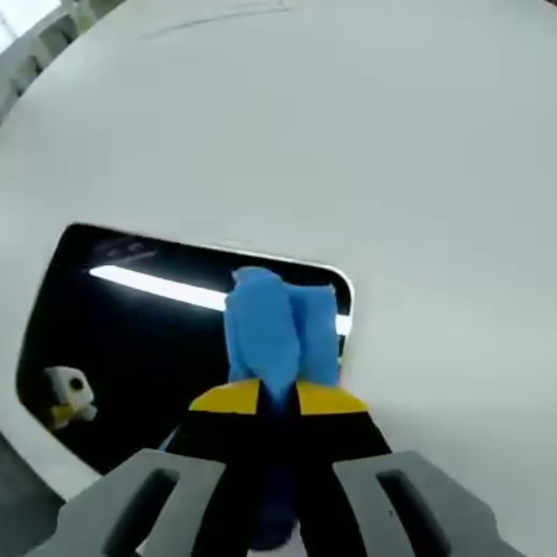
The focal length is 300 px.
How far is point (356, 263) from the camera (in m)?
0.149
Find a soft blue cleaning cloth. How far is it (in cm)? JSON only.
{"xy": [279, 323], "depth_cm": 10.8}
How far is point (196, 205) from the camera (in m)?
0.188
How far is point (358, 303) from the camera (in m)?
0.140
